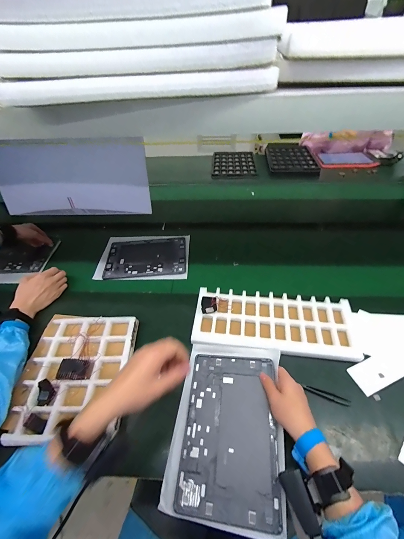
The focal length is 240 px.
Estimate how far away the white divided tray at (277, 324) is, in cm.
58.5
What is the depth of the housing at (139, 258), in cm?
80.4
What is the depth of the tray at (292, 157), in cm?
127.3
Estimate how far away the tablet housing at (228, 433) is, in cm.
44.8
